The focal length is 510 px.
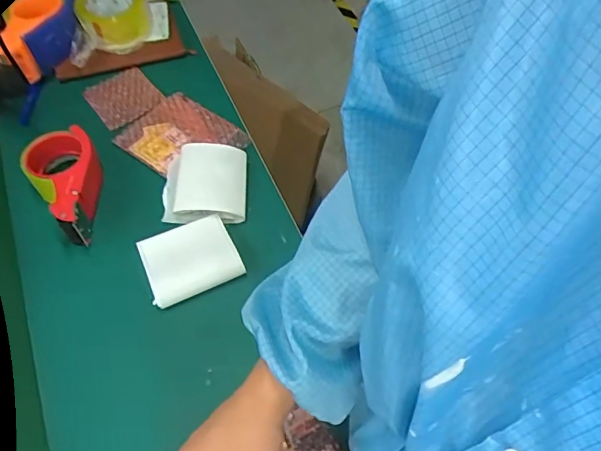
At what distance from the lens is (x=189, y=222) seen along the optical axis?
2.237 feet

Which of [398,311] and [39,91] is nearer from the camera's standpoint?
[398,311]

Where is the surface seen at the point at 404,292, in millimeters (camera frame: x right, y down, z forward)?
(54, 35, 261)

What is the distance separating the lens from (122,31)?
90.3cm

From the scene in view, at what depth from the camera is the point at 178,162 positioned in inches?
28.67

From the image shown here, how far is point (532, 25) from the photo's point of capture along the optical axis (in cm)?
19.0

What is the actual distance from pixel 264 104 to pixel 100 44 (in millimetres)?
516

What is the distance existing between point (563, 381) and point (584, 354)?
0.058ft

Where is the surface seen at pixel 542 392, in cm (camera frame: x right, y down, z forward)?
(11.5, 8.0, 24.0)

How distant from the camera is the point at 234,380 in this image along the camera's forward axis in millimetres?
589

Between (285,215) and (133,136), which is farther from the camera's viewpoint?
(133,136)

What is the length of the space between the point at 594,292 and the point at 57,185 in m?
0.645

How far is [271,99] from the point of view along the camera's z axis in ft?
4.414

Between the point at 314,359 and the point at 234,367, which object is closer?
the point at 314,359

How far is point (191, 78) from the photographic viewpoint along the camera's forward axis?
933 millimetres

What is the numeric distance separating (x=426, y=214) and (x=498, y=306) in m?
0.050

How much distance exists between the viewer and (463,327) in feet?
0.746

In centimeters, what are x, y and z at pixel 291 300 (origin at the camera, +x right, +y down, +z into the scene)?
(-0.7, 5.8, 38.9)

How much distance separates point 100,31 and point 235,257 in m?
0.507

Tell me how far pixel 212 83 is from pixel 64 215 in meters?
0.419

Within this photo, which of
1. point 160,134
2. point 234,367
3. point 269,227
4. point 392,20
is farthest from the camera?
point 160,134

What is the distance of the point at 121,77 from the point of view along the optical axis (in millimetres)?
866

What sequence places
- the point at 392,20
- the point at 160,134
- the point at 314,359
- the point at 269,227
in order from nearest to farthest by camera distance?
the point at 392,20 < the point at 314,359 < the point at 269,227 < the point at 160,134
